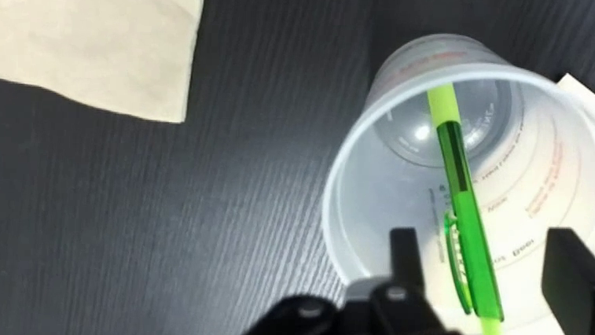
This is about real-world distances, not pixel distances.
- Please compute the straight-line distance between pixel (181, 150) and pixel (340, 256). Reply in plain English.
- The distance of pixel (181, 150) from pixel (340, 256) is about 13.3 cm.
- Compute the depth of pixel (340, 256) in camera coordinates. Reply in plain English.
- The distance between the lens and pixel (340, 256) is 18.5 cm.
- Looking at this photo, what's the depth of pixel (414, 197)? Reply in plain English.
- The camera is separated from pixel (414, 197) by 26.5 cm.
